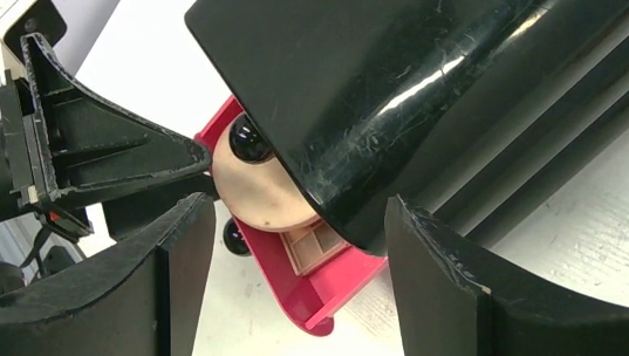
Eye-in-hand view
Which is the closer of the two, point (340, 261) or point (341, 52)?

Point (341, 52).

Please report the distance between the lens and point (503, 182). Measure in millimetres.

Around 262 mm.

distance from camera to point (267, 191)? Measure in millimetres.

Around 316 mm.

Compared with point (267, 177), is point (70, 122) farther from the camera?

No.

